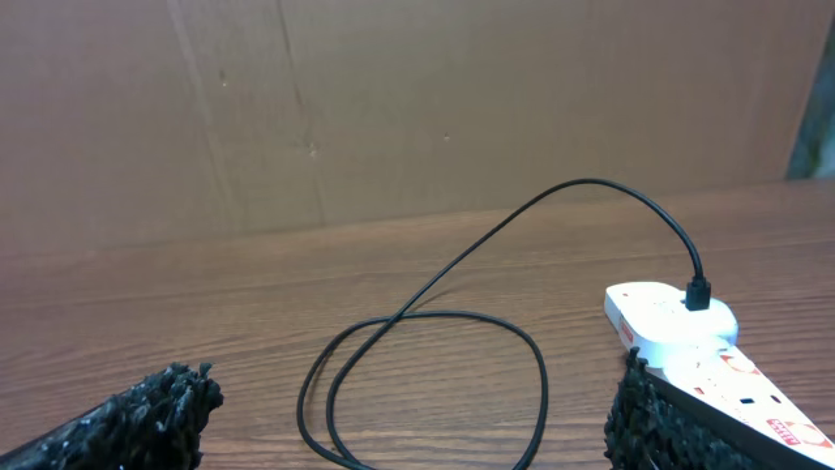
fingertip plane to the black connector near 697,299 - 7 inches
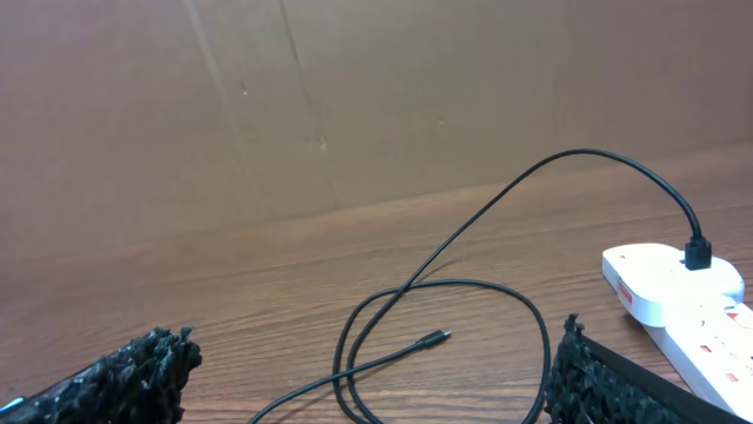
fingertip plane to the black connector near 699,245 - 6 inches
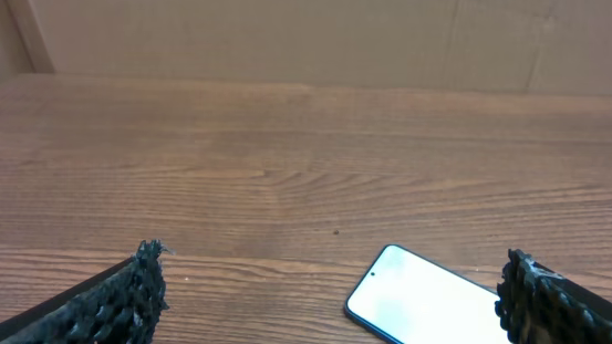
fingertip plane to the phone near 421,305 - 4 inches
